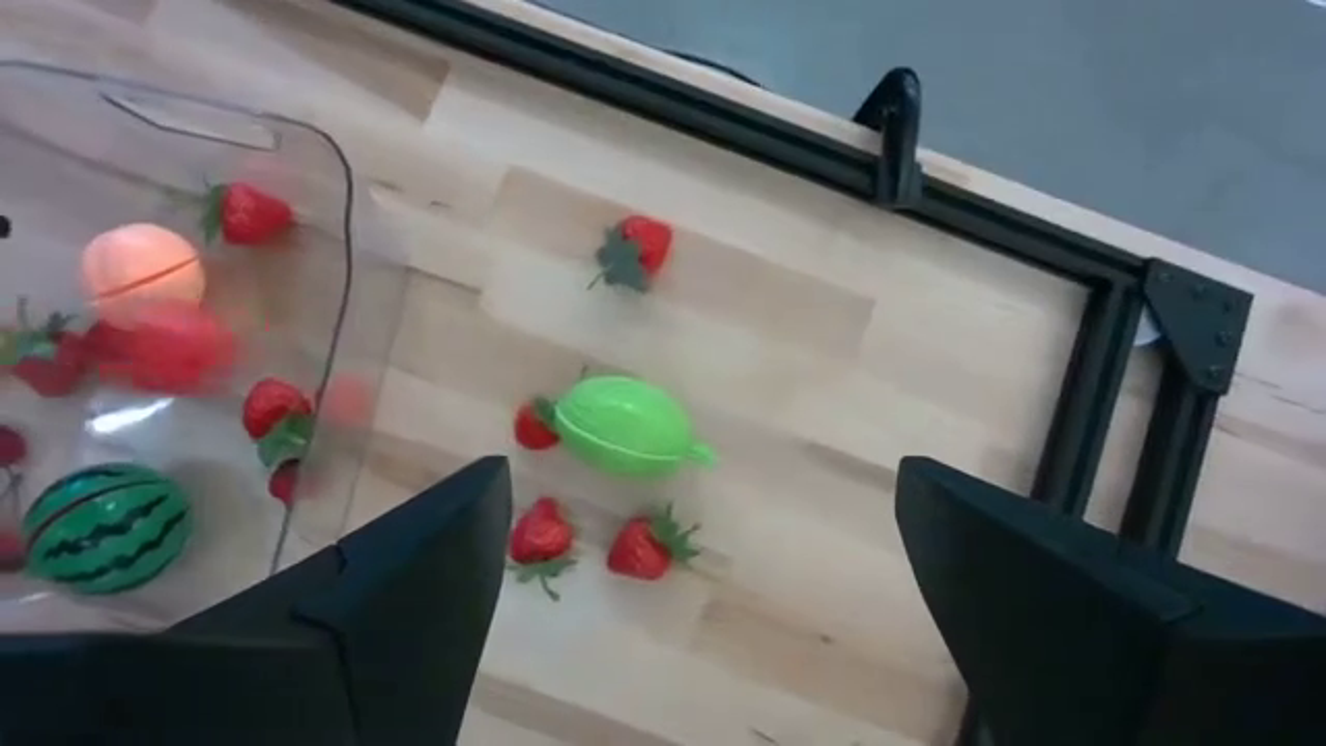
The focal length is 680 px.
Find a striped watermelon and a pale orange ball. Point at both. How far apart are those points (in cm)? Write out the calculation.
Striped watermelon: at (104, 525), depth ~ 29.9 cm
Pale orange ball: at (139, 264), depth ~ 32.4 cm
Offset across the image ~ 12.1 cm
Depth offset = 32.4 - 29.9 = 2.5 cm
Total distance = sqrt(offset across the image**2 + depth offset**2) = sqrt(12.1**2 + 2.5**2) = 12.4 cm
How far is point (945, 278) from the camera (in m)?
0.387
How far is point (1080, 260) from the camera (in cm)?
37.4
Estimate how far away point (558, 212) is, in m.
0.383
